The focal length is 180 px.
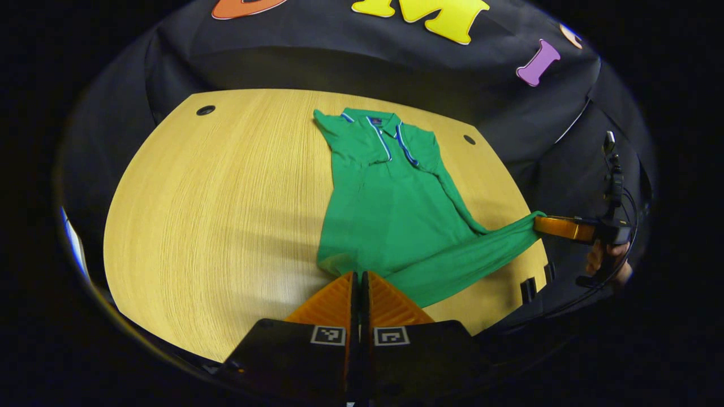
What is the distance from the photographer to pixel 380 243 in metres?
0.248

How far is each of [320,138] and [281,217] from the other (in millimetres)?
193

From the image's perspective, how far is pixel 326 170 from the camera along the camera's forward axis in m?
0.285

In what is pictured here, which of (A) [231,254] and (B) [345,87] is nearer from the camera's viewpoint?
(A) [231,254]

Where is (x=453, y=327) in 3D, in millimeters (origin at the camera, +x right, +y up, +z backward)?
(44, -64, -59)

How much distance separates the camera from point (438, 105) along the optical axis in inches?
20.46

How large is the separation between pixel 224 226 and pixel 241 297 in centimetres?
10.8

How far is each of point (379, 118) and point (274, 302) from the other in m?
0.455

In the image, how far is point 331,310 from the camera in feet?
0.287

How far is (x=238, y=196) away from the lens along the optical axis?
22.0cm

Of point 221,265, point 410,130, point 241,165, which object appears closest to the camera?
point 221,265

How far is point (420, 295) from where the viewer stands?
0.209 metres

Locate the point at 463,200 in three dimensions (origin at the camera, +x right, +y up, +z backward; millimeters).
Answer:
(217, 13, -337)

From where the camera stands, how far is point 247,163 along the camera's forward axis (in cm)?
25.2

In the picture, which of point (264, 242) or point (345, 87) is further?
point (345, 87)

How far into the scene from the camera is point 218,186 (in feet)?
0.707

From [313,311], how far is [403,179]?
28.2 cm

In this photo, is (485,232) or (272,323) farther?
(485,232)

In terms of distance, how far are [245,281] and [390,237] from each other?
0.210m

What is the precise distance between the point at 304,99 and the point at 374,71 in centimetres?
23.1

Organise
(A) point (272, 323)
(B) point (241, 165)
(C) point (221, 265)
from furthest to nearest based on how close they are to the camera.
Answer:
(B) point (241, 165) > (C) point (221, 265) > (A) point (272, 323)

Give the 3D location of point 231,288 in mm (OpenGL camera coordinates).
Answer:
(-158, -115, -159)

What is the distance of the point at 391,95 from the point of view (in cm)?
48.7
